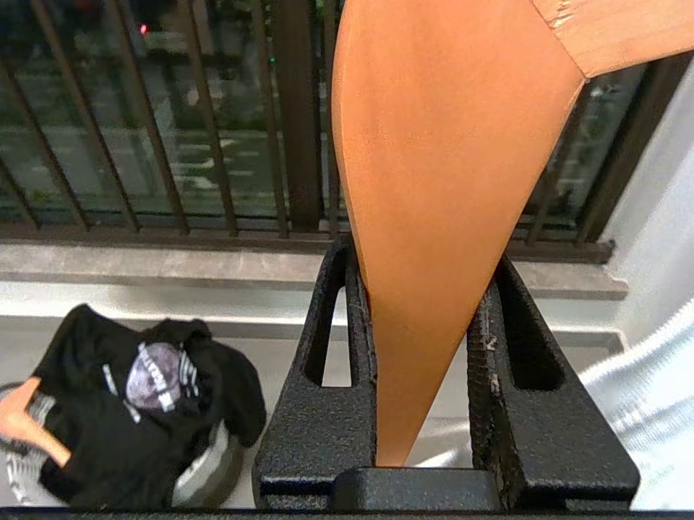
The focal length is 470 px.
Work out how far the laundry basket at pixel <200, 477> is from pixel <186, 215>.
About 62.5 centimeters, straight-line.
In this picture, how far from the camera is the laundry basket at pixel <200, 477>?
Estimated at 82.0 centimeters.
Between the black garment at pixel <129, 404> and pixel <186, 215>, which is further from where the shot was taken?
Pixel <186, 215> is more distant.
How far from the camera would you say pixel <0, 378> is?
128.2 centimeters.
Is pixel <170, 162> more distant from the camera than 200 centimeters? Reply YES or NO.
NO
